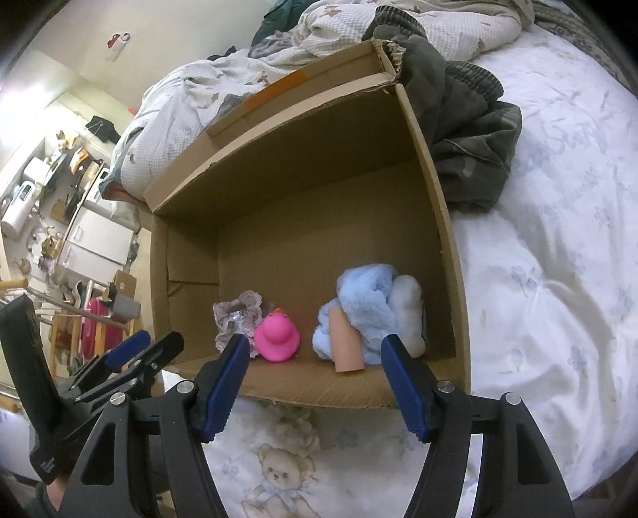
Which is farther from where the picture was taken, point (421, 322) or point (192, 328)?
point (192, 328)

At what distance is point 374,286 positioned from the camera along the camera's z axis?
0.522 feet

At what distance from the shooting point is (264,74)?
43.7 centimetres

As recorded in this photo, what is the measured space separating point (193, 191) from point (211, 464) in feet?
1.129

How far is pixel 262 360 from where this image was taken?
0.809 feet

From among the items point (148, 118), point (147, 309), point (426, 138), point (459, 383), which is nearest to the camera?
point (459, 383)

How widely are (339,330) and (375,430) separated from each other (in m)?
0.101

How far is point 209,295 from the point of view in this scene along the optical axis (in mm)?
298

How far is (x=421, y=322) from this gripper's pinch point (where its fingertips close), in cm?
7.9

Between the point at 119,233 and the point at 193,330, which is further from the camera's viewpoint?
the point at 119,233

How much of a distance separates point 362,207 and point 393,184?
3.7cm

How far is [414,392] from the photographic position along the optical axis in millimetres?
75

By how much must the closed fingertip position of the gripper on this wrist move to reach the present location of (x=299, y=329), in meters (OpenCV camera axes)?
(-0.019, 0.017, 0.115)

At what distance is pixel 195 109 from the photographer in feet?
1.425

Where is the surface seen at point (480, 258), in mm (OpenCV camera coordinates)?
(145, -16, 184)

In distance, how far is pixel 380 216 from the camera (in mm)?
214

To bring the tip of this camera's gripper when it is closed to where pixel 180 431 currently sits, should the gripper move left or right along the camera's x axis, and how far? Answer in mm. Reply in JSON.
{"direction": "left", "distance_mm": 42}

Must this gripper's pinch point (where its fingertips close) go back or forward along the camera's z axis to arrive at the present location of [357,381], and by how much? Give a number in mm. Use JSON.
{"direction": "forward", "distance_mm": 22}

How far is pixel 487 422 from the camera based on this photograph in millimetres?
58

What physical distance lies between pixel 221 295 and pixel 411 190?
26.1 cm

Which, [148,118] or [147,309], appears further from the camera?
[147,309]

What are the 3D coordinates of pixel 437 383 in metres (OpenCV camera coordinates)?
(0.045, 0.040, 0.077)

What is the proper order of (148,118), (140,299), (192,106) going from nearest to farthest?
(192,106) → (148,118) → (140,299)

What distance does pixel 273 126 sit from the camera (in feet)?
0.486

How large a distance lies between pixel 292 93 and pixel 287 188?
0.156 meters

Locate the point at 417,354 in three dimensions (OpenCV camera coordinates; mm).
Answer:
(74, 57, 163)

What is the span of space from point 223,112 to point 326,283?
1.146 ft
